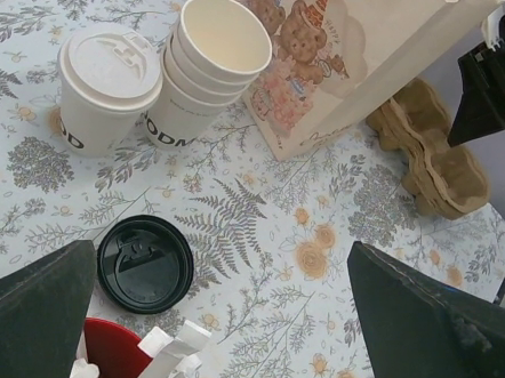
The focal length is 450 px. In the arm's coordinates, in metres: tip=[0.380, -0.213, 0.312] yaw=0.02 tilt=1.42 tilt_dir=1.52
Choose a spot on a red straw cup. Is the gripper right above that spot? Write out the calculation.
Red straw cup: pixel (112, 347)
Going straight down, the gripper lands at: (116, 344)
Gap right in the picture ≈ 0.002 m
Gap up in the picture ≈ 0.002 m
Picture right, in the arm's axes = (cos(yaw), sin(yaw)) = (cos(0.02), sin(0.02)) = (1.000, 0.020)
Picture up, in the arm's axes = (-sin(yaw), cos(yaw)) = (-0.020, 1.000)
Move = gap right × picture right + gap up × picture up = 0.002 × (1.000, 0.020) + 0.002 × (-0.020, 1.000) = (0.002, 0.002) m
Target = tip + move = (0.380, -0.213) + (0.002, 0.002) = (0.382, -0.211) m
Length of the move = √(0.002² + 0.002²) = 0.003 m
Lined up (within 0.02 m)? 0.003 < 0.02, so yes
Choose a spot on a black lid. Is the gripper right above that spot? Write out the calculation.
Black lid: pixel (145, 256)
Going straight down, the gripper lands at: (116, 344)
Gap right in the picture ≈ 0.039 m
Gap up in the picture ≈ 0.106 m
Picture right, in the arm's axes = (cos(yaw), sin(yaw)) = (cos(0.02), sin(0.02)) = (1.000, 0.020)
Picture up, in the arm's axes = (-sin(yaw), cos(yaw)) = (-0.020, 1.000)
Move = gap right × picture right + gap up × picture up = 0.039 × (1.000, 0.020) + 0.106 × (-0.020, 1.000) = (0.037, 0.107) m
Target = tip + move = (0.380, -0.213) + (0.037, 0.107) = (0.417, -0.106) m
Length of the move = √(0.037² + 0.107²) = 0.113 m
Lined up (within 0.02 m)? 0.113 ≥ 0.02, so no
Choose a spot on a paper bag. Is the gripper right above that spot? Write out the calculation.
Paper bag: pixel (361, 2)
Going straight down, the gripper lands at: (116, 344)
Gap right in the picture ≈ 0.164 m
Gap up in the picture ≈ 0.299 m
Picture right, in the arm's axes = (cos(yaw), sin(yaw)) = (cos(0.02), sin(0.02)) = (1.000, 0.020)
Picture up, in the arm's axes = (-sin(yaw), cos(yaw)) = (-0.020, 1.000)
Move = gap right × picture right + gap up × picture up = 0.164 × (1.000, 0.020) + 0.299 × (-0.020, 1.000) = (0.158, 0.302) m
Target = tip + move = (0.380, -0.213) + (0.158, 0.302) = (0.538, 0.089) m
Length of the move = √(0.158² + 0.302²) = 0.341 m
Lined up (within 0.02 m)? 0.341 ≥ 0.02, so no
